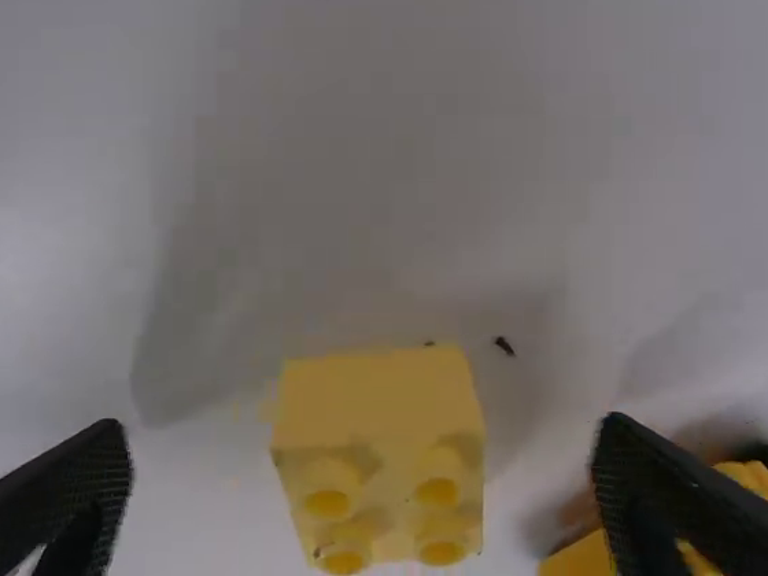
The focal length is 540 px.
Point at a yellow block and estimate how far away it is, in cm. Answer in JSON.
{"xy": [379, 418], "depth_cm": 7.7}
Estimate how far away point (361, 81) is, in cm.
6.9
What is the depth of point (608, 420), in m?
0.09
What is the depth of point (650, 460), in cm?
7.7
